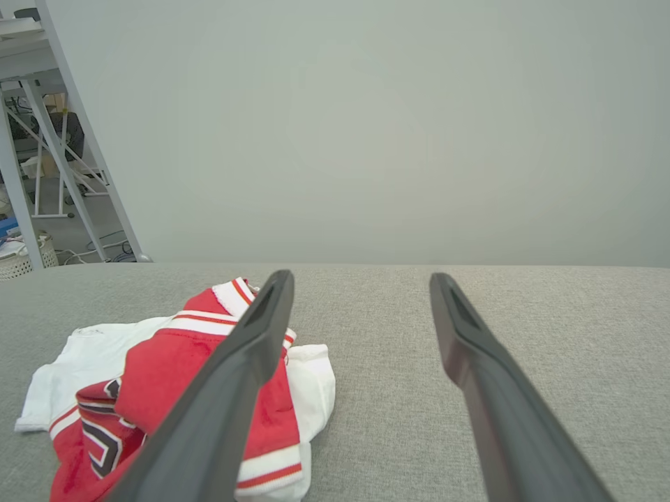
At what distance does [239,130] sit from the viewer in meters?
0.650

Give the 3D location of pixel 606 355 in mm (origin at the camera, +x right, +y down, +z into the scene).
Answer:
(225, 87, 269)

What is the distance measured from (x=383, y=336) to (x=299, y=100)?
0.456 metres

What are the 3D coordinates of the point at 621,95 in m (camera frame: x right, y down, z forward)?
(0.429, -0.233, 0.479)

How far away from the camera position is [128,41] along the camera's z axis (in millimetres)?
618

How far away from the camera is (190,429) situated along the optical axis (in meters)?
0.061

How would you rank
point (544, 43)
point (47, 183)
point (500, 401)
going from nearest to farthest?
point (500, 401) → point (544, 43) → point (47, 183)

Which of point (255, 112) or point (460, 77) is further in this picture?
point (255, 112)

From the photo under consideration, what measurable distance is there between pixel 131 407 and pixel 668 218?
777mm

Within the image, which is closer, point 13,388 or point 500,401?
point 500,401

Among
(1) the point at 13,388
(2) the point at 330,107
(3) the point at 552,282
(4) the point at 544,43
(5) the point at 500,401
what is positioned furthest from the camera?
(2) the point at 330,107

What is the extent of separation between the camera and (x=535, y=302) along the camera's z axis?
344mm

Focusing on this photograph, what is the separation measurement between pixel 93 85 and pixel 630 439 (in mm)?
936

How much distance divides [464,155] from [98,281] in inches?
23.82

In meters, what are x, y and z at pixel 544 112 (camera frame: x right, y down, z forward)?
(0.328, -0.217, 0.514)

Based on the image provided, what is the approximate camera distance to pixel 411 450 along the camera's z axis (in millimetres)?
219

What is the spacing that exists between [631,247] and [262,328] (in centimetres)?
74.0

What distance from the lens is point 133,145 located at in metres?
0.724

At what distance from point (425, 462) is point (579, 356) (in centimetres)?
16.4

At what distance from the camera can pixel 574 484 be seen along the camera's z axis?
50 mm

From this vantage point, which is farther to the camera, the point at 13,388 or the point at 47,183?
the point at 47,183

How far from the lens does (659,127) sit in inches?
19.10

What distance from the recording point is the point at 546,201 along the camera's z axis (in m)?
0.576
